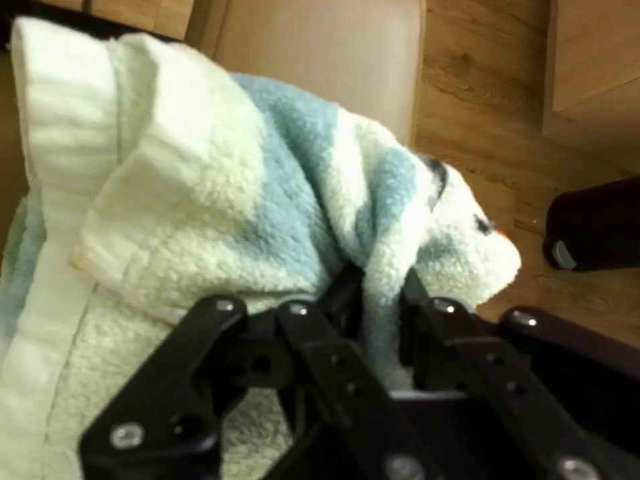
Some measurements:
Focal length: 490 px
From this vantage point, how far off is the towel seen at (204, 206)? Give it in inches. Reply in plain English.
The scene depth at the towel seen at (204, 206) is 5.4in.

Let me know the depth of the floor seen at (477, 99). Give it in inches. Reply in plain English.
From the lens, the floor seen at (477, 99) is about 47.0in away.

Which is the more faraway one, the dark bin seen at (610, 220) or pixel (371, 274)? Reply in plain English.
For the dark bin seen at (610, 220) versus pixel (371, 274), the deeper object is the dark bin seen at (610, 220).

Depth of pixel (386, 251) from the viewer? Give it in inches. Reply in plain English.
By my estimate, pixel (386, 251) is 5.6in from the camera.

